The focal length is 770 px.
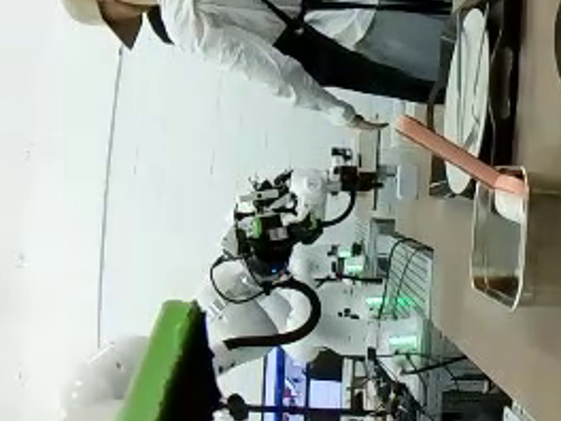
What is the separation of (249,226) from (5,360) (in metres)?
4.59

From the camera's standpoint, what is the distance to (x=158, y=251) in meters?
5.45

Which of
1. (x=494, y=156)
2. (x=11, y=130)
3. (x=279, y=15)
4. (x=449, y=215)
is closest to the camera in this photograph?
(x=494, y=156)

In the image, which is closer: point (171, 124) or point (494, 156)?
point (494, 156)

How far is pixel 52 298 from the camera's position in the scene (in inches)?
210.54

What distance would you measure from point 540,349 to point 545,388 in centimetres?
4.2

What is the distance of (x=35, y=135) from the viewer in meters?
5.24

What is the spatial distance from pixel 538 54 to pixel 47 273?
16.391ft

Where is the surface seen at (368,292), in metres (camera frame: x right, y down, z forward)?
(0.361, 0.345, 3.196)

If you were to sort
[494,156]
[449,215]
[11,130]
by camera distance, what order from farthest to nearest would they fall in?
[11,130]
[449,215]
[494,156]

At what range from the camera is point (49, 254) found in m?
5.32

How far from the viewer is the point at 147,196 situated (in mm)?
5386

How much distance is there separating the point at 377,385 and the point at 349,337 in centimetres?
62.6

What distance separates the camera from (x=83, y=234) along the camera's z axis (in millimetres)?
5337

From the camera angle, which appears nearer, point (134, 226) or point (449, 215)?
point (449, 215)

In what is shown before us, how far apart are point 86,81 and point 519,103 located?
4.75m

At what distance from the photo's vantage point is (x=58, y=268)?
5334 mm

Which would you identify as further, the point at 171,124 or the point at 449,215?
the point at 171,124

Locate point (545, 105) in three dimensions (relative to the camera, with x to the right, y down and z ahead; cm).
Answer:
(26.9, -10.6, 74.4)

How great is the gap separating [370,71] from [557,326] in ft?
3.69

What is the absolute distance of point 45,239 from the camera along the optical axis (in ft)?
17.43

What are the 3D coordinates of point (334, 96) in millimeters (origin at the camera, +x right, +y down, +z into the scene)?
(124, -265, 1777)

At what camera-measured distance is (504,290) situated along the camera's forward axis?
734 millimetres
